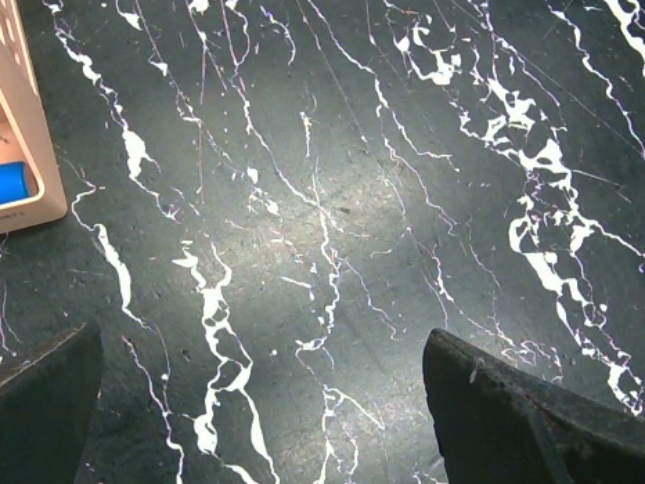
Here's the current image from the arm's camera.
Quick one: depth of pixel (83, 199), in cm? 29.3 cm.
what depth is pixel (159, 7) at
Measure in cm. 31.9 cm.
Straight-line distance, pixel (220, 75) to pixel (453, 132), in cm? 14.3 cm.
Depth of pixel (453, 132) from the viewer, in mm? 340 mm.
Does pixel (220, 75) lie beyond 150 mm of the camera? Yes.
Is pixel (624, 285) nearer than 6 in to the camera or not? No.
